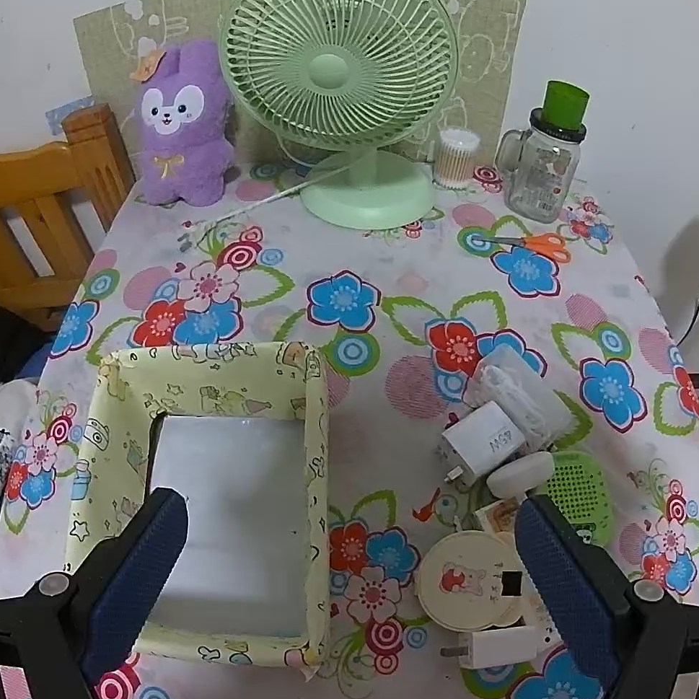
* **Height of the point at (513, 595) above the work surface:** 0.029 m.
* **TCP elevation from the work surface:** 0.204 m.
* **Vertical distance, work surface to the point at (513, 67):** 0.168 m.
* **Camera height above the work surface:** 0.332 m.
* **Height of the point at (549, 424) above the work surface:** 0.045 m.
